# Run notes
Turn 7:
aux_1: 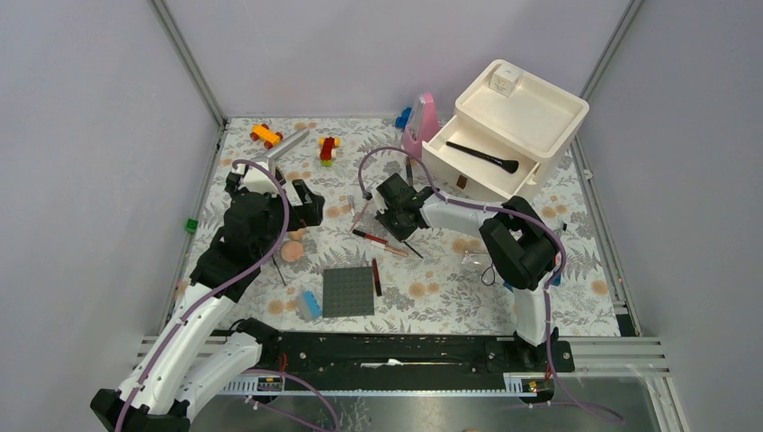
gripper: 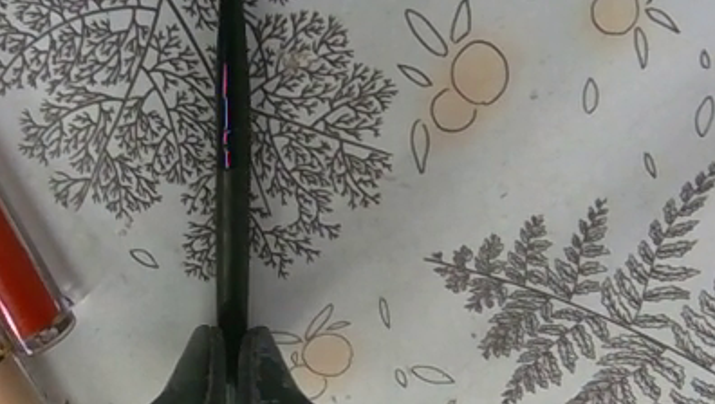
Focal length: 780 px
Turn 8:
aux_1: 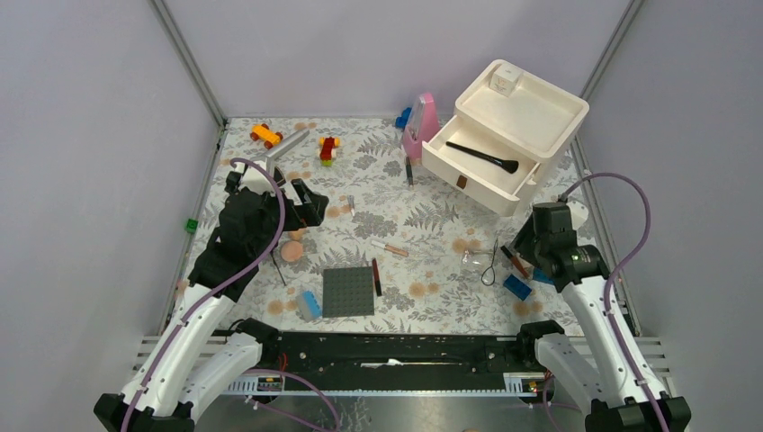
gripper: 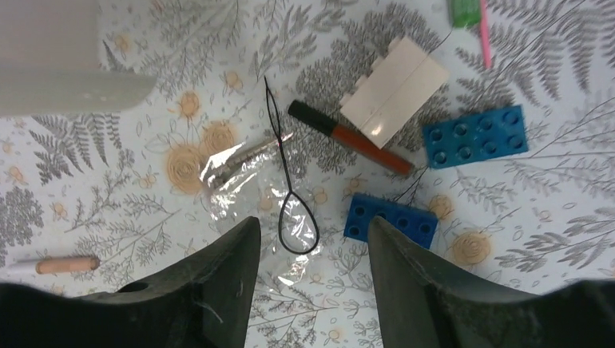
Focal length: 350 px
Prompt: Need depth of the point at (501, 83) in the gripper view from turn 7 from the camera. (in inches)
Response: Close to 5.6 inches.

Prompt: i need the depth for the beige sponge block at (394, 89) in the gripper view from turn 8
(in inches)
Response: Roughly 8.9 inches from the viewpoint.

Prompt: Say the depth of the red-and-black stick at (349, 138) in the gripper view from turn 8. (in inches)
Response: Estimated at 10.1 inches.

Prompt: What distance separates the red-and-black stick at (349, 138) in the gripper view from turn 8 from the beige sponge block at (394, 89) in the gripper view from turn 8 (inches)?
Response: 2.0 inches or so.

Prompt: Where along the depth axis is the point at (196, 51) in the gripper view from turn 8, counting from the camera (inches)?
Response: Roughly 11.3 inches.

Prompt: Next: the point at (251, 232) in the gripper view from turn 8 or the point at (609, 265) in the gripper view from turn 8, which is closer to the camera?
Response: The nearer one is the point at (251, 232) in the gripper view from turn 8.

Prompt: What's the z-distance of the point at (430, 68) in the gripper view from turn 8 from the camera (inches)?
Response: It's roughly 8.6 inches from the lens.

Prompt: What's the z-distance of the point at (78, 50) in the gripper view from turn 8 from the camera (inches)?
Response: About 12.4 inches from the camera.

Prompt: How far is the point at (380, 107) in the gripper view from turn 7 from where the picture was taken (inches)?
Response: I'd say 5.4 inches.

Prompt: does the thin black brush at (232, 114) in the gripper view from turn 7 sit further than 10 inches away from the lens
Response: no

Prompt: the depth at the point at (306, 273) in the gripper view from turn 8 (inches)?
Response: Estimated at 11.7 inches.

